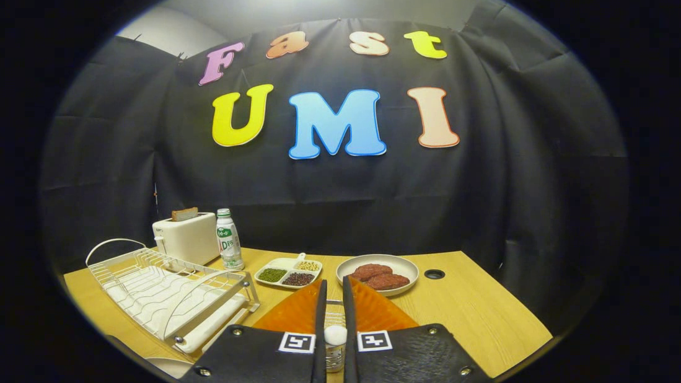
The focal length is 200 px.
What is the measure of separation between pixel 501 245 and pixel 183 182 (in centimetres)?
139.2

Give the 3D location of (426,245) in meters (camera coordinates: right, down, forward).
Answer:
(0.315, 0.223, 0.677)

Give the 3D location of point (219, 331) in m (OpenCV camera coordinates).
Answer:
(-0.191, 0.248, 0.197)

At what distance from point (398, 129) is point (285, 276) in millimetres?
649

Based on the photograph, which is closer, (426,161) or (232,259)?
(232,259)

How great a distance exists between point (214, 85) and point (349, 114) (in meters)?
0.710

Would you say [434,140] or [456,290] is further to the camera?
[434,140]

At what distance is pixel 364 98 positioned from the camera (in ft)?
2.275

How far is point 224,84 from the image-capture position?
0.722 m

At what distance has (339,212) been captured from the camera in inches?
27.65

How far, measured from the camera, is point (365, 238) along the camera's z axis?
696 millimetres

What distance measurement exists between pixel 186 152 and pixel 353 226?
2.737ft

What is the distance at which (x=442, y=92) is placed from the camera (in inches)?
25.99

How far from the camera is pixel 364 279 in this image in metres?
0.420

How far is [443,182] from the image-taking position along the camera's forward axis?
2.198 ft

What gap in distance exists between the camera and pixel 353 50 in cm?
69.3
